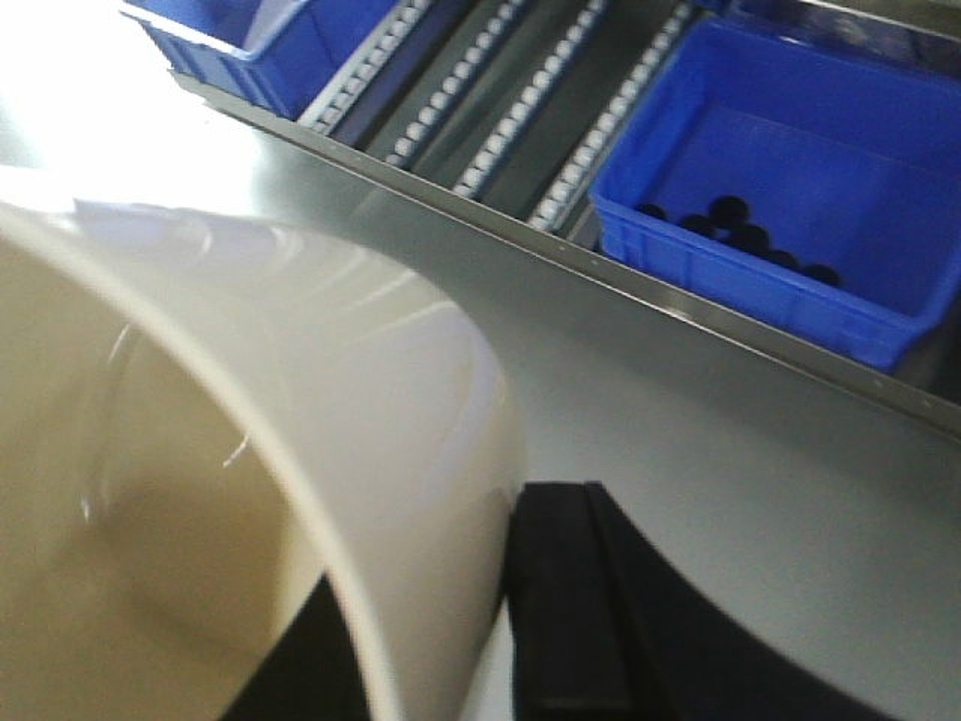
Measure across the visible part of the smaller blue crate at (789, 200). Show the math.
Real size: about 37.0 cm
Opposite edges: (744, 311), (850, 56)
Size in pixels = sqrt((850 - 744)^2 + (311 - 56)^2) = 276 px
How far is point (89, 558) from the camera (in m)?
0.176
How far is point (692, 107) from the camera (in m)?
1.177
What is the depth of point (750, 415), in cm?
111.8
